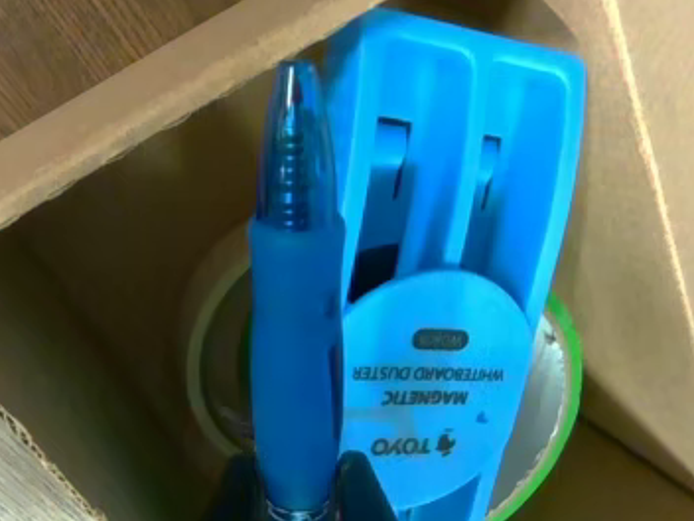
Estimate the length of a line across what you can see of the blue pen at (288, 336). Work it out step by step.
Real span ~ 1.0 cm
Endpoints: (253, 336), (340, 336)
Apparent span = 340 - 253 = 87 px
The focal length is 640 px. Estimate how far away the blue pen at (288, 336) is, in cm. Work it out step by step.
Distance from the camera = focal length * real span / apparent span = 640 * 1.0 / 87 = 7.4 cm
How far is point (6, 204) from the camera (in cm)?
9.3
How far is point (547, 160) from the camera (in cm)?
13.1
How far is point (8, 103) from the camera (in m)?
0.182
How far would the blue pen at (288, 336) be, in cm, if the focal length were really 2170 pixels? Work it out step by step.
Distance from the camera = focal length * real span / apparent span = 2170 * 1.0 / 87 = 24.9 cm
